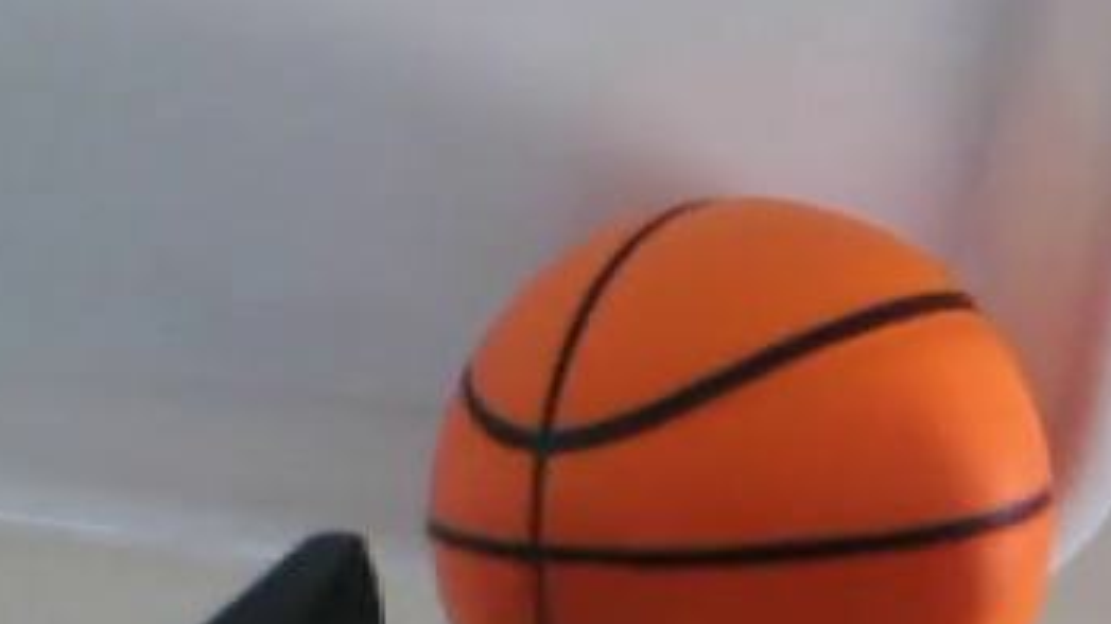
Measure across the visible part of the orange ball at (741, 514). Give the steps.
Actual span ≈ 5.5 cm
Opposite edges: (434, 514), (1052, 514)
Apparent span = 1052 − 434 = 618 px
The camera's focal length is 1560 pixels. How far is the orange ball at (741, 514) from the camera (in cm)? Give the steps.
Distance from the camera = focal length × actual span ÷ apparent span = 1560 × 5.5 ÷ 618 = 13.9 cm
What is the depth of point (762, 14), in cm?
16.8
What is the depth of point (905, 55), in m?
0.169
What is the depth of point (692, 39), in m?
0.170
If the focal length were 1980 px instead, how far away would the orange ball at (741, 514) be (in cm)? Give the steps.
Distance from the camera = focal length × actual span ÷ apparent span = 1980 × 5.5 ÷ 618 = 17.6 cm
